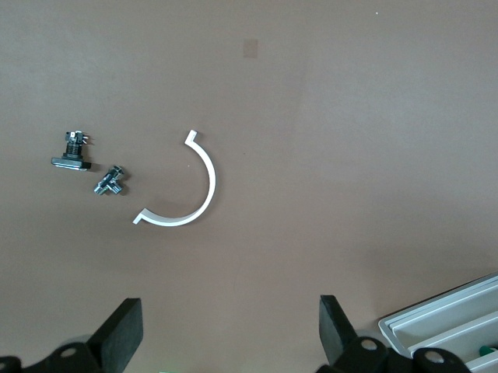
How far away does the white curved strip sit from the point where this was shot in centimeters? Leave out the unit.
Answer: 54.0
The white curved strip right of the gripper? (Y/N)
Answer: N
